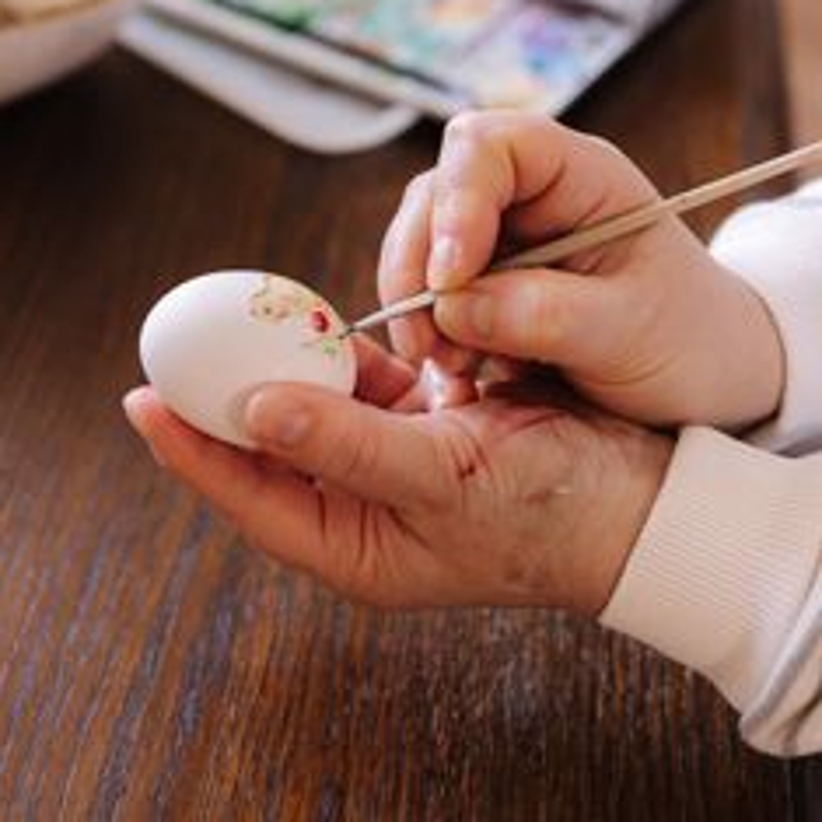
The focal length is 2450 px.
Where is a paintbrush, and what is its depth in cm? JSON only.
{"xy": [659, 208], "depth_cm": 67.8}
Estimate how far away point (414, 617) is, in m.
0.682
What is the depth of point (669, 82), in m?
0.899
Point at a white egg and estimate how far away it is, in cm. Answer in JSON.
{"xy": [239, 344], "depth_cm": 67.5}
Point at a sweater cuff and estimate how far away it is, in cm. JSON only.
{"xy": [725, 557], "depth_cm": 65.6}
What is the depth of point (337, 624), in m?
0.681
